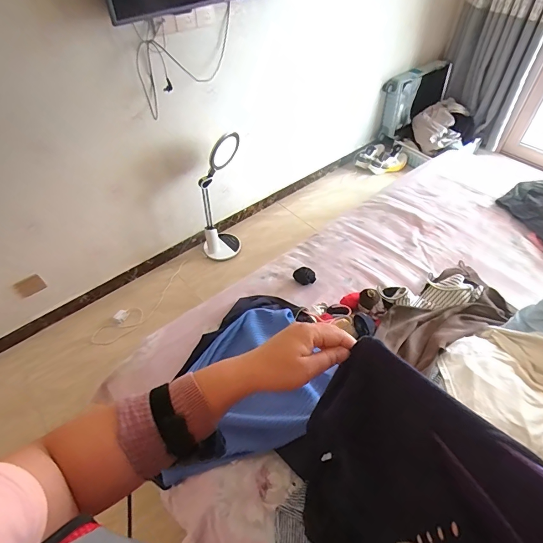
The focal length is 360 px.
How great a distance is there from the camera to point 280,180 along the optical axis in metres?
2.136

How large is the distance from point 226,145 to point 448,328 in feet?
3.667

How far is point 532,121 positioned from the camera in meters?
2.109

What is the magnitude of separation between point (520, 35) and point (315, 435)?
2276mm

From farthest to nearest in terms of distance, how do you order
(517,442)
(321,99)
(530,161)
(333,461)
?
(530,161) > (321,99) > (333,461) > (517,442)

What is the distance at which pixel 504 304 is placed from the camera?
1.041m

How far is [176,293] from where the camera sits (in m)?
1.766

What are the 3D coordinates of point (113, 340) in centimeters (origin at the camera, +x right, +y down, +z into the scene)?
(-72.3, 31.3, 163.8)

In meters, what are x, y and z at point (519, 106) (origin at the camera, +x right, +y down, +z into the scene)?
(1.438, -0.957, 2.080)

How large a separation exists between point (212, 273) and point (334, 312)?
915 mm

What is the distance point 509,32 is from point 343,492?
2341 mm

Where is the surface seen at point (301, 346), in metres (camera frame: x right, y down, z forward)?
(0.032, 0.080, 0.383)

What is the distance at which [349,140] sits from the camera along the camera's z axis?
2.304 m

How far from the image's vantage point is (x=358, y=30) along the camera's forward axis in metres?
1.803

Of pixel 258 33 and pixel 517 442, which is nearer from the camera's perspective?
pixel 517 442

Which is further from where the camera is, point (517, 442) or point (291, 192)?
point (291, 192)

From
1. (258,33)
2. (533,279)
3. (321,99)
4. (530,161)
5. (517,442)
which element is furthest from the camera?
(530,161)

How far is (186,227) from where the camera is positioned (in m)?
1.803

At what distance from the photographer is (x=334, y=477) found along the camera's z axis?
31.20 inches

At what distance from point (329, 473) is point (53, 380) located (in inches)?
50.12

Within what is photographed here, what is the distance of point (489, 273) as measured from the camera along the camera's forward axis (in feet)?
3.878

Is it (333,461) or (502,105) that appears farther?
(502,105)

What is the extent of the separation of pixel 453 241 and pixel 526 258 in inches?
9.06
